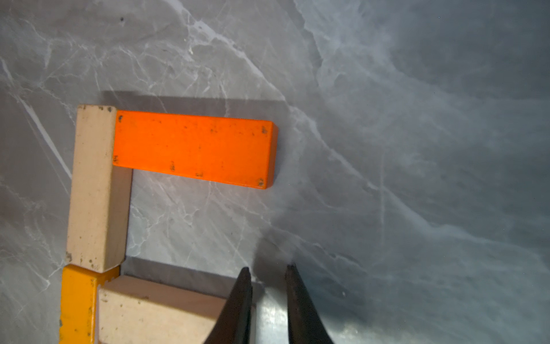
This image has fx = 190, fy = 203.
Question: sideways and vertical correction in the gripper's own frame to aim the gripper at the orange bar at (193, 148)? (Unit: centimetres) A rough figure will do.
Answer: left: 4 centimetres / up: 5 centimetres

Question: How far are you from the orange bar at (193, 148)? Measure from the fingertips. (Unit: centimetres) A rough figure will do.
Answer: 7 centimetres

